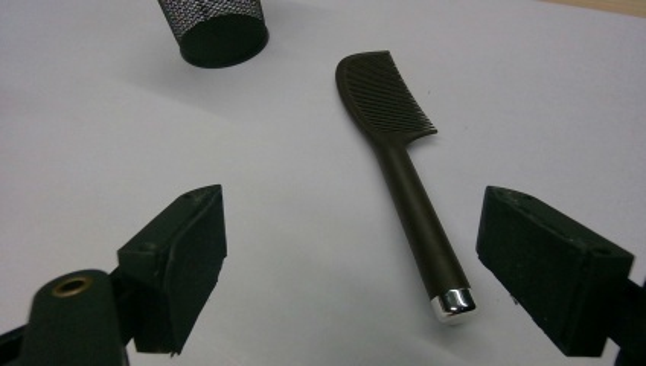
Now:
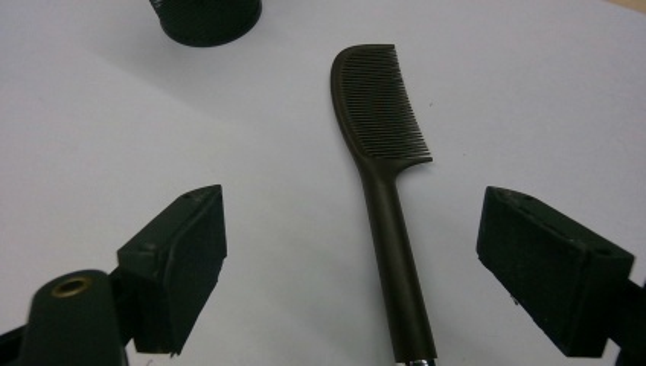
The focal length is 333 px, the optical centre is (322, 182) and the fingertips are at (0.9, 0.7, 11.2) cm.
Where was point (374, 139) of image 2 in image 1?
[381, 119]
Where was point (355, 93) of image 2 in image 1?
[359, 87]
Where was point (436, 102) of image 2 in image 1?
[434, 90]
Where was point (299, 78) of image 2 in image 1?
[307, 84]
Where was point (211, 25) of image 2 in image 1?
[224, 49]
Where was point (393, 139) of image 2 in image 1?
[399, 118]
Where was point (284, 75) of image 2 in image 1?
[293, 83]
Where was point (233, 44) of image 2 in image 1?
[246, 64]
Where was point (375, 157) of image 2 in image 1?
[385, 132]
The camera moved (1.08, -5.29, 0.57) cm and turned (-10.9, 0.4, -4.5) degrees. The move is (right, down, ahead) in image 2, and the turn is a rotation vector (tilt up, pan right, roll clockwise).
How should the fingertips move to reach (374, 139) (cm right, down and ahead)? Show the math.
Same point in image 1: (381, 119)
Lens distortion: small
With the camera's turn undone = (381, 119) rotated by (10.9, -0.4, 4.5) degrees = (389, 55)
Shift in y = 55 - 139 = -84 px
Pixels from centre = 55 - 182 = -127 px
Depth = (focal length × move down - pixels from centre × move ahead) / shift = (333 × (-5.29) - (-127) × 0.57) / (-84) = (-1761.57 - (-72.39)) / (-84) = -1689.18 / (-84) = 20.1 cm
Right of the camera = (x - centre x) × depth / focal length = (374 - 322) × 20.1 / 333 = 3.1 cm
Down from the camera = (y - centre y) × depth / focal length = (139 - 182) × 20.1 / 333 = -2.6 cm
Offset = (right, down, depth) - fingertips = (3.1, -2.6, 20.1) - (0.9, 0.7, 11.2) = (2.2, -3.3, 8.9) cm
Between the fingers? no
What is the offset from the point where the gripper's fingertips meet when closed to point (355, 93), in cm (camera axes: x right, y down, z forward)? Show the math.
Same point in image 1: (359, 87)
Lens distortion: small
With the camera's turn undone = (359, 87) rotated by (10.9, -0.4, 4.5) degrees = (370, 17)
Shift in y = 17 - 93 = -76 px
Pixels from centre = 17 - 182 = -165 px
Depth = (focal length × move down - pixels from centre × move ahead) / shift = (333 × (-5.29) - (-165) × 0.57) / (-76) = (-1761.57 - (-94.05)) / (-76) = -1667.52 / (-76) = 21.9 cm
Right of the camera = (x - centre x) × depth / focal length = (355 - 322) × 21.9 / 333 = 2.2 cm
Down from the camera = (y - centre y) × depth / focal length = (93 - 182) × 21.9 / 333 = -5.9 cm
Offset = (right, down, depth) - fingertips = (2.2, -5.9, 21.9) - (0.9, 0.7, 11.2) = (1.3, -6.6, 10.7) cm
Between the fingers? no
